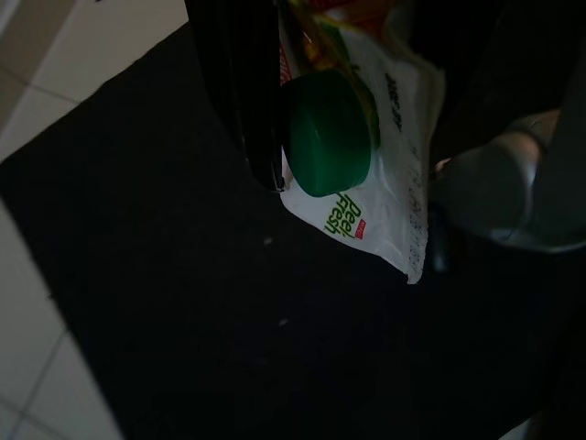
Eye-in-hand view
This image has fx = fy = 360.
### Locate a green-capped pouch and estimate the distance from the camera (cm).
356,156, 7.6 cm

